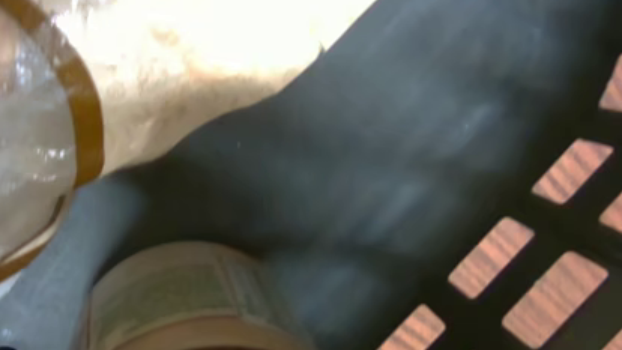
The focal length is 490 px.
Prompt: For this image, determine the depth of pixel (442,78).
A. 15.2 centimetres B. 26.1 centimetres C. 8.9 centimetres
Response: A

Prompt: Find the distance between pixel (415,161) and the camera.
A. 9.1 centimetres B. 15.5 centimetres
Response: B

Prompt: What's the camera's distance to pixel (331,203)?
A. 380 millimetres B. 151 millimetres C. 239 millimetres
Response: B

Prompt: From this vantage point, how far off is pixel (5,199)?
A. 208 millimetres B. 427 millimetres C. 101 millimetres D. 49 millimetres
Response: C

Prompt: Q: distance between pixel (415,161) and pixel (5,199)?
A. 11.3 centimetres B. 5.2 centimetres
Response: A

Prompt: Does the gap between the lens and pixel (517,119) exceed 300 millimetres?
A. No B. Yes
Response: A

